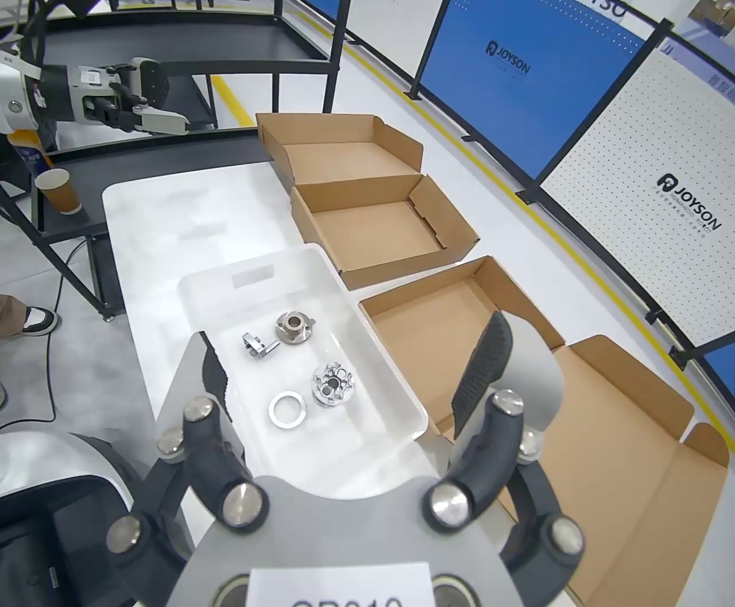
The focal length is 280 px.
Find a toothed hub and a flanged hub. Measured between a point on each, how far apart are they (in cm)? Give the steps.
Toothed hub: at (332, 383), depth: about 38.7 cm
Flanged hub: at (293, 326), depth: about 42.5 cm
Offset across the image: about 9.9 cm
Depth offset = 42.5 - 38.7 = 3.8 cm
Total distance = sqrt(offset across the image^2 + depth offset^2) = sqrt(9.9^2 + 3.8^2) = 10.6 cm
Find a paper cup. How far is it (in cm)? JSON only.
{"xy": [59, 189], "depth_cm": 62.7}
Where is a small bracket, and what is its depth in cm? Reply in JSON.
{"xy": [256, 344], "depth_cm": 38.7}
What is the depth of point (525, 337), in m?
0.09
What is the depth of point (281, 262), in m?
0.41
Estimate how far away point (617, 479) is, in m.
0.31
